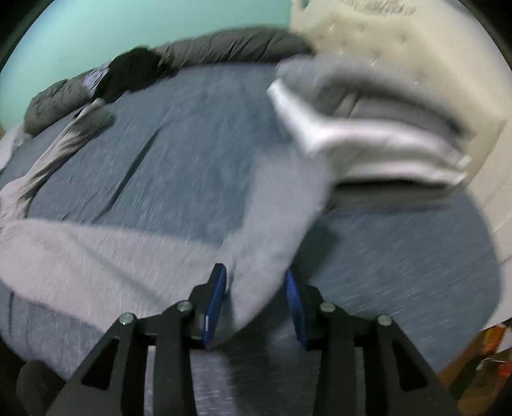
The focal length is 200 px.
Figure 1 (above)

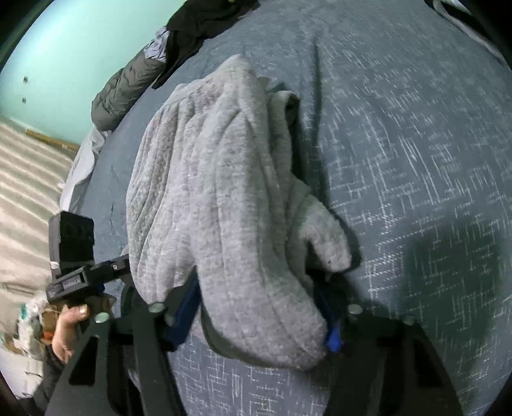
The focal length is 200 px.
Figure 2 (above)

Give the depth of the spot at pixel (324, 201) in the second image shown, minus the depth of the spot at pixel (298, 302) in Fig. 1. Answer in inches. 1.3 in
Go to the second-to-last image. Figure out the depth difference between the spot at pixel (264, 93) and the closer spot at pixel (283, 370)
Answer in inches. about 13.6 in
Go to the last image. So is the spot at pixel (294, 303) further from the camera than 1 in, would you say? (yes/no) yes
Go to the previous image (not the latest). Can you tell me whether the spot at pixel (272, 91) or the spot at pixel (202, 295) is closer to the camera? the spot at pixel (202, 295)
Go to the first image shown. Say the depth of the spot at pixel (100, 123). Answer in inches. about 15.4 in
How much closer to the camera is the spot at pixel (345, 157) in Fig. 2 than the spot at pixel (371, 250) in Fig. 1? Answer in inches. 2.4 in
